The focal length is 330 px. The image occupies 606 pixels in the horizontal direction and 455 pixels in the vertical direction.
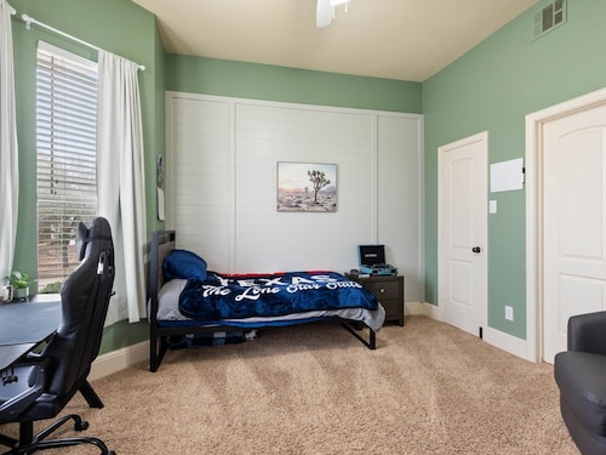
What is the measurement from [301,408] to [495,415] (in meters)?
1.18

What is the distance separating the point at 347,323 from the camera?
329 cm

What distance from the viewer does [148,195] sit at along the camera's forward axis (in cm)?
287

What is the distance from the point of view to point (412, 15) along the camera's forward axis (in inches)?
111

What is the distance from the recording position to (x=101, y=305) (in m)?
1.53

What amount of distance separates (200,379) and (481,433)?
1.88 m

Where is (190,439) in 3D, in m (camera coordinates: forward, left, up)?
(1.79, 0.61, -1.16)

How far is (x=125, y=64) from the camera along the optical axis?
2.59 metres

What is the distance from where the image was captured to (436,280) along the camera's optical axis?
3991 mm

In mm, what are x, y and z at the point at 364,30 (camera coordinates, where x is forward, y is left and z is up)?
(3058, -573, 1848)

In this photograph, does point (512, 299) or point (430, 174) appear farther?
point (430, 174)

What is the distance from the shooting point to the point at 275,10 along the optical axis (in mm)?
2752

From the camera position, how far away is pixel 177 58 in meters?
3.49

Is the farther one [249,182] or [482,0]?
[249,182]

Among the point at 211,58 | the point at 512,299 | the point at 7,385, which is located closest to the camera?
the point at 7,385

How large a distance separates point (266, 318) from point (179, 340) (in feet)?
3.07

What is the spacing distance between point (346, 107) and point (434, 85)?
111 cm

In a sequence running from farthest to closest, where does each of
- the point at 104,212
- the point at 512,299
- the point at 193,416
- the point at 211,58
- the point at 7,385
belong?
the point at 211,58
the point at 512,299
the point at 104,212
the point at 193,416
the point at 7,385

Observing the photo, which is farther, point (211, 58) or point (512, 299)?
point (211, 58)

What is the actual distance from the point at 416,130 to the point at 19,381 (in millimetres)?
4322

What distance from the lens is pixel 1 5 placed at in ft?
6.15

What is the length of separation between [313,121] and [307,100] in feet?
0.87

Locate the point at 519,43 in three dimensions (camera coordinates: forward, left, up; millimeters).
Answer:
(2844, -1881, 1606)
